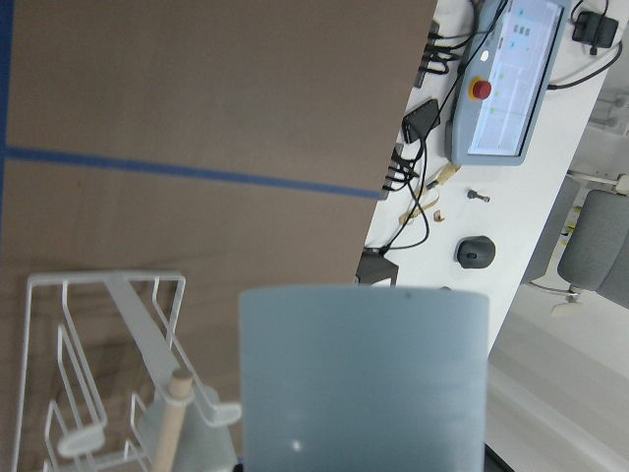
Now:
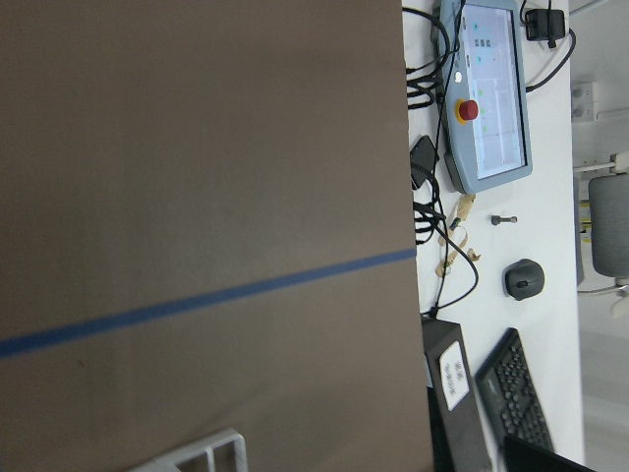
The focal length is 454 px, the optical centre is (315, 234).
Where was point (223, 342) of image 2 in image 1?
[193, 210]
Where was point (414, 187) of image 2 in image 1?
[406, 141]
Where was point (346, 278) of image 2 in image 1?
[310, 196]
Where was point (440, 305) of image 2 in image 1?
[391, 246]
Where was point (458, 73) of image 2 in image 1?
[486, 52]
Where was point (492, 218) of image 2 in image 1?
[469, 192]
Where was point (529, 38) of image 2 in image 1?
[573, 38]
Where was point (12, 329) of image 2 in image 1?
[38, 143]
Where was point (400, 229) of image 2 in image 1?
[371, 172]
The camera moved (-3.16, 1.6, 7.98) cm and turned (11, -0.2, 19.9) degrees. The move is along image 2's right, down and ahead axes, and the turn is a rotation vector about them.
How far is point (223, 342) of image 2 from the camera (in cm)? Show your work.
In image 1: (193, 210)
Lens distortion: small
Corrected for the turn = (193, 210) rotated by (-11, 0.2, -19.9) degrees = (207, 340)
Disparity in x = 207 − 223 = -16 px
Pixels from centre = 207 − 315 = -108 px
Depth = (focal length × move right − pixels from centre × move ahead) / disparity = (454 × (-3.16) − (-108) × 7.98) / (-16) = (-1434.64 − (-861.84)) / (-16) = -572.8 / (-16) = 35.8 cm
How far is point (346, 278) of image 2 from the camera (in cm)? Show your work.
In image 1: (310, 196)
Lens distortion: small
Corrected for the turn = (310, 196) rotated by (-11, 0.2, -19.9) degrees = (314, 285)
Disparity in x = 314 − 346 = -32 px
Pixels from centre = 314 − 315 = -1 px
Depth = (focal length × move right − pixels from centre × move ahead) / disparity = (454 × (-3.16) − (-1) × 7.98) / (-32) = (-1434.64 − (-7.98)) / (-32) = -1426.66 / (-32) = 44.6 cm
